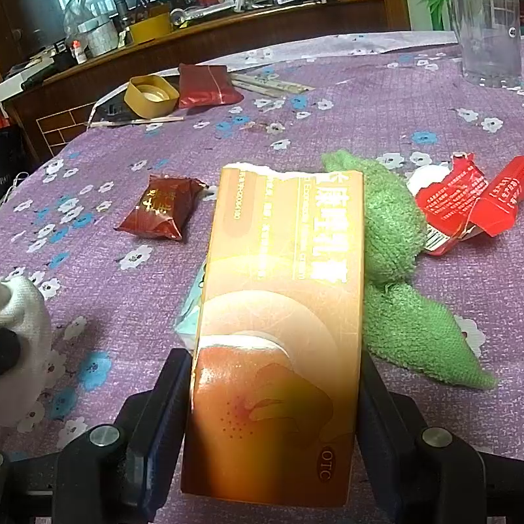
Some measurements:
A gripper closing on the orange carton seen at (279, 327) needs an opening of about 4.5 centimeters.
